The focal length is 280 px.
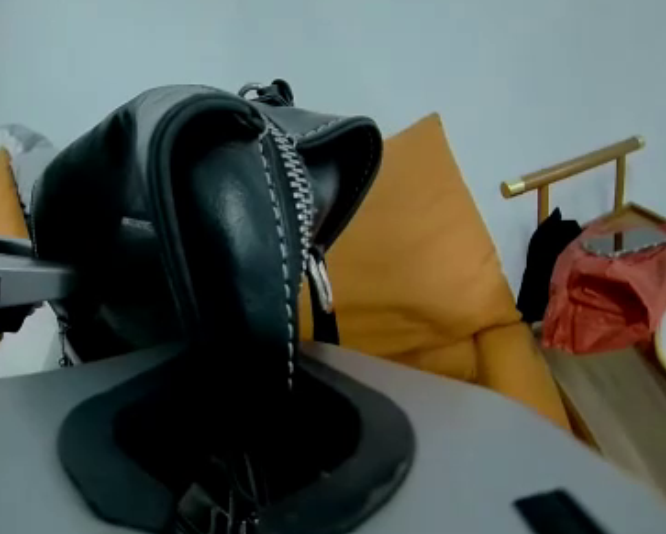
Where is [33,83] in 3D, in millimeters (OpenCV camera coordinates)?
(-885, -521, 394)

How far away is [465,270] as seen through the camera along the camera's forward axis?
1.508 ft

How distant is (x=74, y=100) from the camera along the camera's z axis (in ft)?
1.460

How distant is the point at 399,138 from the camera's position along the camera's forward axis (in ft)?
1.644

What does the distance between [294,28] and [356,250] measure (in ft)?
1.436

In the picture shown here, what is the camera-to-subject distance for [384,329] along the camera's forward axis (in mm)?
493

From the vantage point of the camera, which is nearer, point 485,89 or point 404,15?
point 404,15

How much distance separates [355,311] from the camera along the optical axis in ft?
1.606

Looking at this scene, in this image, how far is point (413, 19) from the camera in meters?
0.395

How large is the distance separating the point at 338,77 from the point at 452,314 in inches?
18.24

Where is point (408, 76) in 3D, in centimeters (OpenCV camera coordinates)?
(16.2, -34.2, 45.6)

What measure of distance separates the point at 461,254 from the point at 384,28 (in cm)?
41.9

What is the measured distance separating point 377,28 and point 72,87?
0.800m

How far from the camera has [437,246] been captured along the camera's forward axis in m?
0.465

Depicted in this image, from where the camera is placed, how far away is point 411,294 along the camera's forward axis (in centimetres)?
46.9

